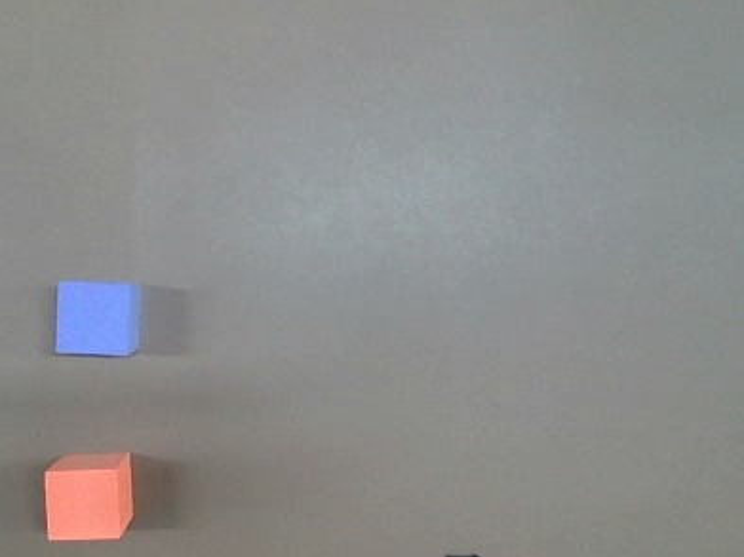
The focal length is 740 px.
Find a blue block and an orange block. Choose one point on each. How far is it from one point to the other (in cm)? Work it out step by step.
Blue block: at (96, 314), depth: about 62.0 cm
Orange block: at (88, 485), depth: about 62.4 cm
Difference across the image: about 14.6 cm
Depth difference = 62.4 - 62.0 = 0.4 cm
Total distance = sqrt(difference across the image^2 + depth difference^2) = sqrt(14.6^2 + 0.4^2) = 14.6 cm
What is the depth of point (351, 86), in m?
0.67
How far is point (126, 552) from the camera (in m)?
0.69
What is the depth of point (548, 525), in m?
0.69
